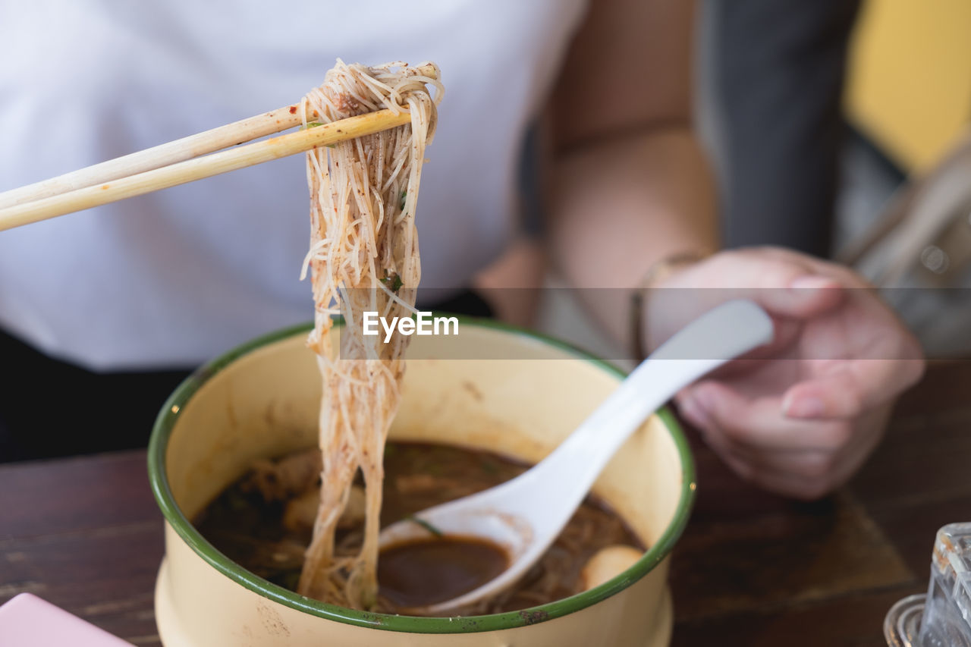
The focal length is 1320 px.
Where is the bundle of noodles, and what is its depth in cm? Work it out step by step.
Pixel: (360, 286)
Opposite edges: (340, 604), (376, 68)
Apparent size = √((376 - 340)² + (604 - 68)²) = 537 px
Actual size ≈ 14.4 cm
Distance = focal length × actual size / apparent size = 1320 × 14.4 / 537 = 35.4 cm
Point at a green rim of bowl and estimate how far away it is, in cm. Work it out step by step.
Pixel: (397, 619)
Opposite edges: (149, 479), (673, 541)
Apparent size = √((673 - 149)² + (541 - 479)²) = 528 px
Actual size ≈ 12.9 cm
Distance = focal length × actual size / apparent size = 1320 × 12.9 / 528 = 32.2 cm
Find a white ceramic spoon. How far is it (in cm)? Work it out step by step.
Pixel: (583, 449)
Opposite edges: (412, 609), (755, 306)
Apparent size = √((755 - 412)² + (609 - 306)²) = 458 px
Actual size ≈ 13.8 cm
Distance = focal length × actual size / apparent size = 1320 × 13.8 / 458 = 39.8 cm
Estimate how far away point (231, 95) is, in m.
0.48
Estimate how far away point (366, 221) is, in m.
0.35
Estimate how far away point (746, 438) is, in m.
0.44
